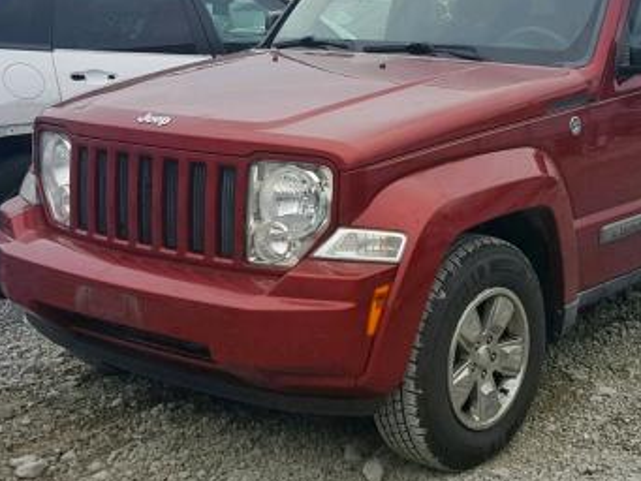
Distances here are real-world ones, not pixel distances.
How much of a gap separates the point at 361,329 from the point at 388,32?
1.83 m

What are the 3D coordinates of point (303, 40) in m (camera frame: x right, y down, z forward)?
(-0.08, -0.90, 5.26)

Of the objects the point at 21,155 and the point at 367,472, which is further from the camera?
the point at 21,155

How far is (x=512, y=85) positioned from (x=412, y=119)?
57 cm

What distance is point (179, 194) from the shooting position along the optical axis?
377cm

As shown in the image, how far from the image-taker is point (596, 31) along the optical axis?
4.47m

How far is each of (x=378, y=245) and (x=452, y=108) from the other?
61 centimetres

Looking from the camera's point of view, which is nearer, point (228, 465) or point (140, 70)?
point (228, 465)

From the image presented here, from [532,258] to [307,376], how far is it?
1173mm

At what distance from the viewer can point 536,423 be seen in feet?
14.4

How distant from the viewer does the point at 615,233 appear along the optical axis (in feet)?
15.0

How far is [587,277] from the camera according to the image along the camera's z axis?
4479mm

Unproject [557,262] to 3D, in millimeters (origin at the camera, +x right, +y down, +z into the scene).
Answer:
(869, 80, 4272)

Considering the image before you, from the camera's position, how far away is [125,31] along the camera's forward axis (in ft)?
21.9

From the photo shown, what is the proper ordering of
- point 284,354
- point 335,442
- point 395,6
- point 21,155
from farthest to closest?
point 21,155 → point 395,6 → point 335,442 → point 284,354

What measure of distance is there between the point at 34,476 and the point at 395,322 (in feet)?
4.63

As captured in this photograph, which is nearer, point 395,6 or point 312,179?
point 312,179

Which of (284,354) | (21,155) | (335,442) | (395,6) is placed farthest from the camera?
(21,155)

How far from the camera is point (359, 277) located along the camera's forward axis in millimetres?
3487

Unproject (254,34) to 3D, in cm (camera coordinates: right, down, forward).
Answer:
(-41, -127, 727)

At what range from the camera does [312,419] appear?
14.6 feet

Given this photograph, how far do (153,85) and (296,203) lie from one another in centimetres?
114

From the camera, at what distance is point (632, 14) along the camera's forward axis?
462cm
